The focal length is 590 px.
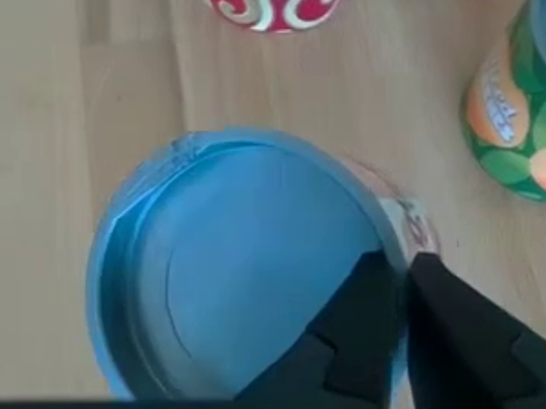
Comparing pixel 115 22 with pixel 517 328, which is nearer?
pixel 517 328

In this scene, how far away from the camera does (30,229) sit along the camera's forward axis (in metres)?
0.234

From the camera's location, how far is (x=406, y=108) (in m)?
0.217

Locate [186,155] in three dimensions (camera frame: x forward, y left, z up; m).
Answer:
(0.116, 0.016, 0.010)

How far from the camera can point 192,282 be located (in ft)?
0.405

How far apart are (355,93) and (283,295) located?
0.119 m

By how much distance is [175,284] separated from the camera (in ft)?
0.407

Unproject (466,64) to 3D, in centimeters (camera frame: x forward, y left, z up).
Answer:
(22.6, -7.7, 5.6)

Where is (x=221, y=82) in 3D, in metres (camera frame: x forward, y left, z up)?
(0.215, 0.018, 0.044)

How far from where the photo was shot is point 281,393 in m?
0.061

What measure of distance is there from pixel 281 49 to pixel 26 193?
11.3 cm

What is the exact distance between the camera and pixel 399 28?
0.230 m

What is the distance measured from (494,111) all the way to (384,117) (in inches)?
1.60

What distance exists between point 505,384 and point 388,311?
0.024m

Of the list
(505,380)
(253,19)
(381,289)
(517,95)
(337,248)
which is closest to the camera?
(505,380)

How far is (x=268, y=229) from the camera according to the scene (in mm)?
119

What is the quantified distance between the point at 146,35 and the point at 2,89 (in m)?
0.063

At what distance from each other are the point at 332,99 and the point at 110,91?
3.95 inches

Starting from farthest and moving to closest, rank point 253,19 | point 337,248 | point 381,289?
point 253,19, point 337,248, point 381,289

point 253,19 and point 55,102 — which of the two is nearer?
point 253,19

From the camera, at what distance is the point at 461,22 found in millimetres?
233

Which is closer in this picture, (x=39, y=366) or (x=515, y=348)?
(x=515, y=348)

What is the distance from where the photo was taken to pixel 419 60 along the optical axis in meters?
0.225
